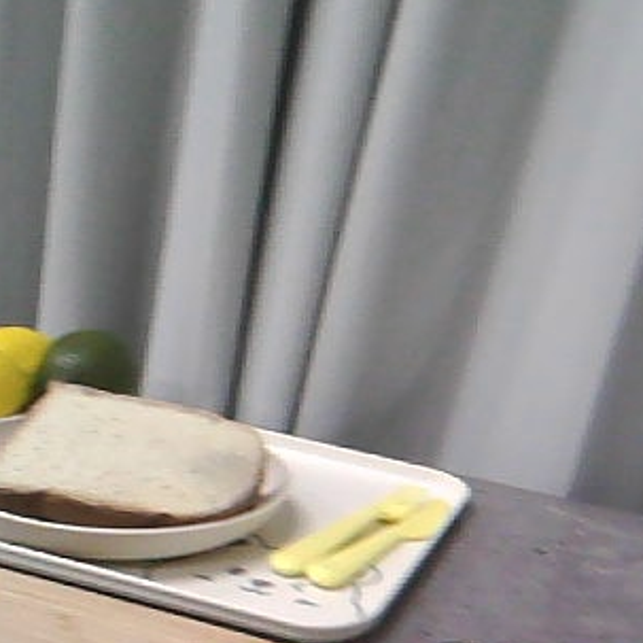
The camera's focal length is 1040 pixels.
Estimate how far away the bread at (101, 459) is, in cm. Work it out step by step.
Real span ≈ 13.6 cm
Edge pixels: (6, 441), (258, 491)
Apparent span = √((258 - 6)² + (491 - 441)²) = 257 px
Depth = focal length × real span / apparent span = 1040 × 13.6 / 257 = 55.0 cm
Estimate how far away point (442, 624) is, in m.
0.540
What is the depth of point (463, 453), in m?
0.834
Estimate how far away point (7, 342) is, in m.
0.717
